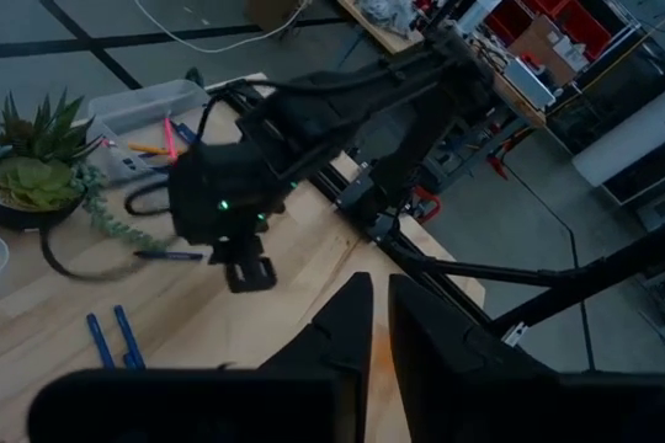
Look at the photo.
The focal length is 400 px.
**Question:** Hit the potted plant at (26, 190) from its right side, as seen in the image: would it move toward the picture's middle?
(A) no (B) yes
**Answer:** A

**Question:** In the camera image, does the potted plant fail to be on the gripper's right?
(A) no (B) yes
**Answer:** B

